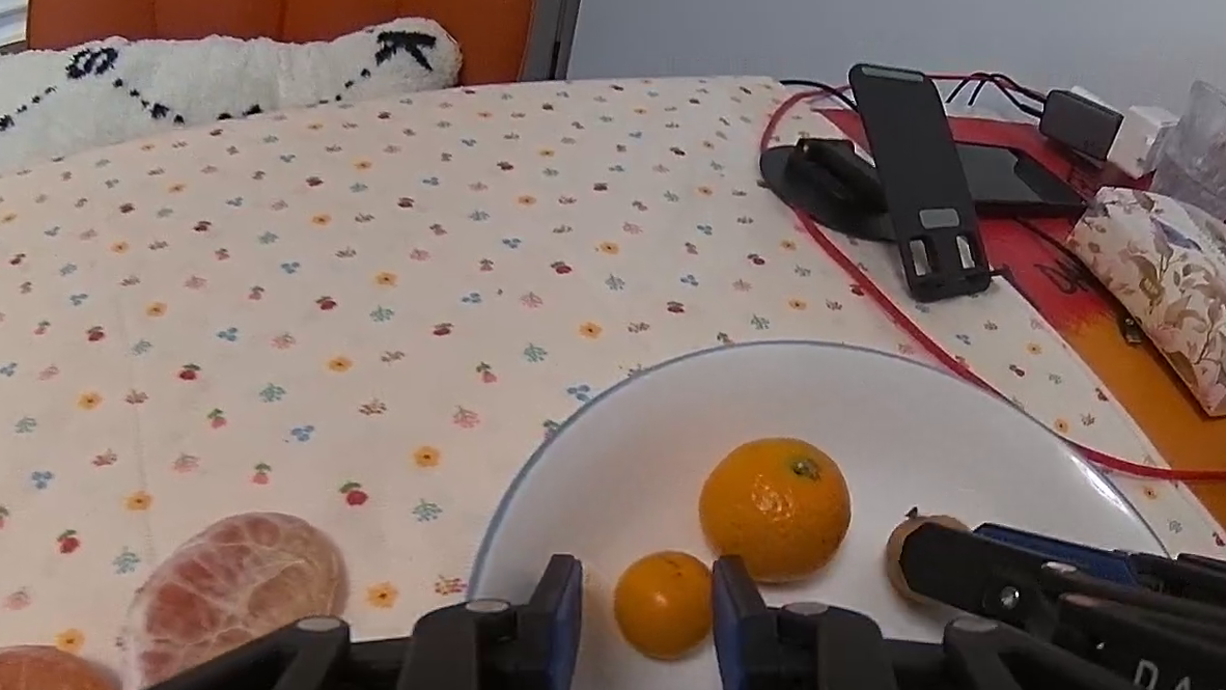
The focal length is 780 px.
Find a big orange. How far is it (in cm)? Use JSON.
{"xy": [777, 500], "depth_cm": 18.8}
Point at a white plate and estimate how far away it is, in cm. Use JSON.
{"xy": [610, 491], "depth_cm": 19.0}
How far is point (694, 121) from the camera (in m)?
0.412
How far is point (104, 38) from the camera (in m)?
0.497
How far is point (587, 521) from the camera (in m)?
0.183
